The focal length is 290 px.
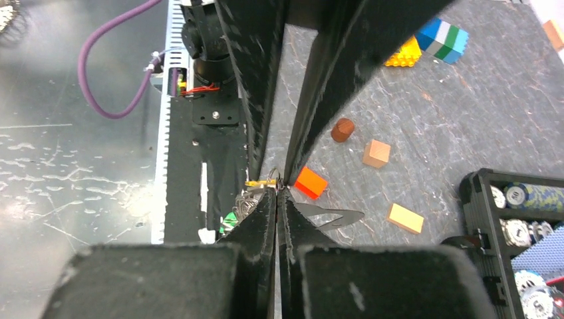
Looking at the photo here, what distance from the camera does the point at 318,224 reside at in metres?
0.403

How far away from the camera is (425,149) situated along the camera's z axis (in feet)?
1.590

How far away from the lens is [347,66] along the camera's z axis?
9.1cm

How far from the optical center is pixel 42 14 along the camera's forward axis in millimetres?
463

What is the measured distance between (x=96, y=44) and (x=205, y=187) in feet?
0.983

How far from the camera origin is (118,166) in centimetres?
39.1

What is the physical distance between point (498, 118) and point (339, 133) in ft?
1.104

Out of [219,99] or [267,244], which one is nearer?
[267,244]

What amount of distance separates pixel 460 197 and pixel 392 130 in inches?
5.80

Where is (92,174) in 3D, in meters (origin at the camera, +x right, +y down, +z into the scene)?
(-0.252, 0.019, 0.381)

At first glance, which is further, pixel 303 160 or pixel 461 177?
pixel 461 177

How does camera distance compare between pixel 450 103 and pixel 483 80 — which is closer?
pixel 450 103

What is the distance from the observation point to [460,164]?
48.4 centimetres

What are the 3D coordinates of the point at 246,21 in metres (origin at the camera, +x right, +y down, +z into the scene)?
(-0.010, -0.040, 0.082)

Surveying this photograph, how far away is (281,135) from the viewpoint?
0.451 meters

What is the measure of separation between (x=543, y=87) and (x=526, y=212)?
34.9 centimetres

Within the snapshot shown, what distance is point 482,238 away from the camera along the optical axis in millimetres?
380
